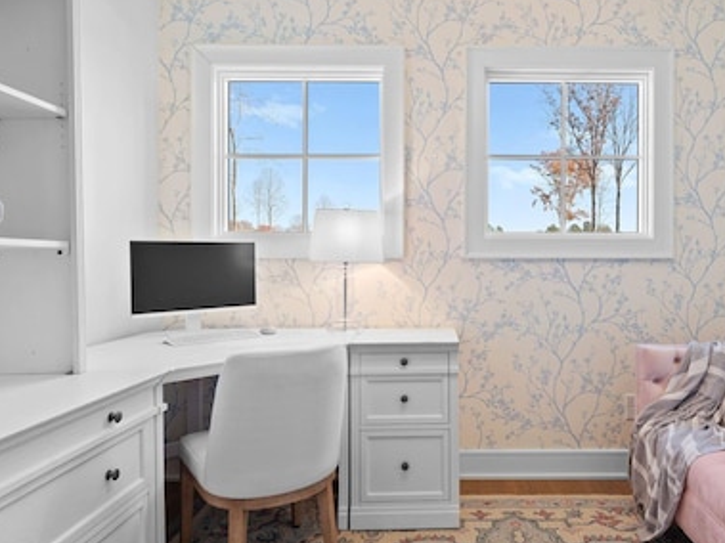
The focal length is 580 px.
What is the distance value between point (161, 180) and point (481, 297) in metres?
1.72

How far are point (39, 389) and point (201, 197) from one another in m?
1.48

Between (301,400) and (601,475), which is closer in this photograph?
(301,400)

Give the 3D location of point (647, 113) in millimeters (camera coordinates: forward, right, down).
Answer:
(2838, 1490, -827)

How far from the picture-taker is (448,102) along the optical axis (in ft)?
9.55

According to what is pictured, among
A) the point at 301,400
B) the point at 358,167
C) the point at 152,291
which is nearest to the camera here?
the point at 301,400

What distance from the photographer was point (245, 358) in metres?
1.87

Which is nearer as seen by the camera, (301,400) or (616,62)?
(301,400)

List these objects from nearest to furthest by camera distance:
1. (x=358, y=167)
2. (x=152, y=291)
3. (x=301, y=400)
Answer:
(x=301, y=400), (x=152, y=291), (x=358, y=167)

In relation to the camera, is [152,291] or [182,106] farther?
[182,106]

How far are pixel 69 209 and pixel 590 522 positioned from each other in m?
2.31

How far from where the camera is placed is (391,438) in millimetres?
2540

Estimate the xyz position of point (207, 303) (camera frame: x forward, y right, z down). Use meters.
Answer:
(2.74, -0.67, 0.14)

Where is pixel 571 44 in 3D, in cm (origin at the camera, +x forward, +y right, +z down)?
(282, 107, -116)

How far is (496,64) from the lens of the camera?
288cm

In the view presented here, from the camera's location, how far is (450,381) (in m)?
2.51

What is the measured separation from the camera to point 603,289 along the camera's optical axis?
285 centimetres

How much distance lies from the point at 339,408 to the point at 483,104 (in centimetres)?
171

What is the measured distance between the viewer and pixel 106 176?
2705 millimetres

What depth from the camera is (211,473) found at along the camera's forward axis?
1.96 m

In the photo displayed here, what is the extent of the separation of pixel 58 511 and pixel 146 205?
168 centimetres

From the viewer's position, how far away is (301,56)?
118 inches

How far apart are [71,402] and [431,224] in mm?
1787
